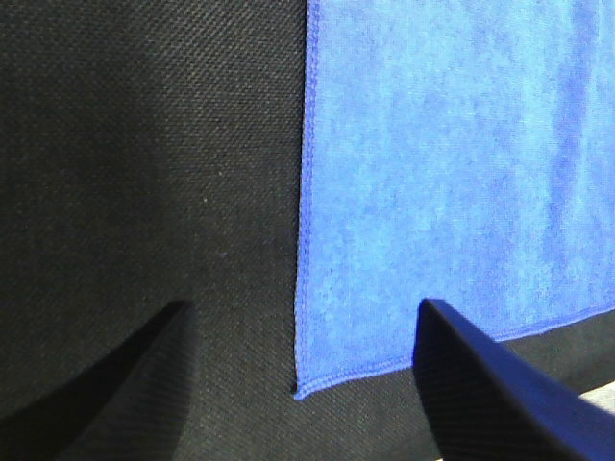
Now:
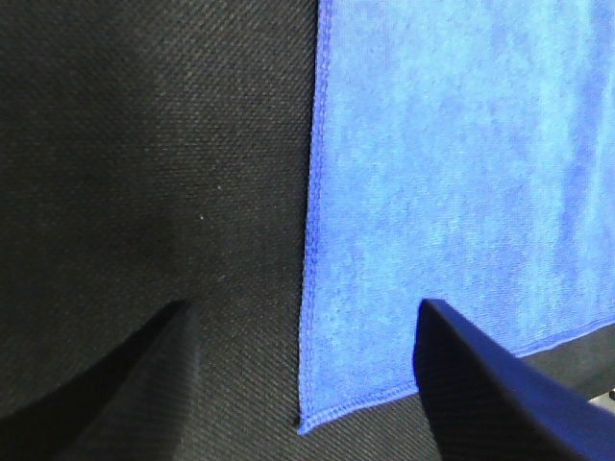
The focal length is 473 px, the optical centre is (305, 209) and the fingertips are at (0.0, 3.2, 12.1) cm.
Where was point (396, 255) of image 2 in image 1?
[384, 238]
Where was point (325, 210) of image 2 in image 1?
[317, 196]
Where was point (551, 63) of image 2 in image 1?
[532, 61]
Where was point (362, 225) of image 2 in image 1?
[352, 210]
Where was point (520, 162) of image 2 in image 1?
[504, 154]
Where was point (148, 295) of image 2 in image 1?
[159, 267]
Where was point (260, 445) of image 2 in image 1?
[261, 407]
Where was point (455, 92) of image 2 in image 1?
[437, 89]
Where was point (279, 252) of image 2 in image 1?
[275, 232]
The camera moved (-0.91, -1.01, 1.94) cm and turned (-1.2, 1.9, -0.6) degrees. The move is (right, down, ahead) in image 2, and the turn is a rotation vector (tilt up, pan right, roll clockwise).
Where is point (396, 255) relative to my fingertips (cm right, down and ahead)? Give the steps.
In image 1: (384, 238)
Lens distortion: small
Corrected for the turn = (384, 238) rotated by (1.2, -1.9, 0.6) degrees = (368, 229)
Parallax in x = 368 - 396 = -28 px
Pixels from centre = 368 - 305 = 63 px
Depth = (focal length × move right - pixels from centre × move ahead) / parallax = (473 × (-0.91) - 63 × 1.94) / (-28) = (-430.43 - 122.22) / (-28) = -552.65 / (-28) = 19.7 cm
Right of the camera = (x - centre x) × depth / focal length = (396 - 305) × 19.7 / 473 = 3.8 cm
Down from the camera = (y - centre y) × depth / focal length = (255 - 209) × 19.7 / 473 = 1.9 cm
From the fingertips = (right, down, depth) - fingertips = (3.8, 1.9, 19.7) - (0.0, 3.2, 12.1) = (3.8, -1.3, 7.6) cm
Between the fingers? no
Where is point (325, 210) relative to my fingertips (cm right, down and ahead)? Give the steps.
In image 1: (317, 196)
Lens distortion: small
Corrected for the turn = (317, 196) rotated by (1.2, -1.9, 0.6) degrees = (302, 186)
Parallax in y = 186 - 210 = -24 px
Pixels from centre = 186 - 209 = -23 px
Depth = (focal length × move down - pixels from centre × move ahead) / parallax = (473 × (-1.01) - (-23) × 1.94) / (-24) = (-477.73 - (-44.62)) / (-24) = -433.11 / (-24) = 18.0 cm
Right of the camera = (x - centre x) × depth / focal length = (325 - 305) × 18.0 / 473 = 0.8 cm
Down from the camera = (y - centre y) × depth / focal length = (210 - 209) × 18.0 / 473 = 0.0 cm
From the fingertips = (right, down, depth) - fingertips = (0.8, 0.0, 18.0) - (0.0, 3.2, 12.1) = (0.8, -3.2, 5.9) cm
Between the fingers? no
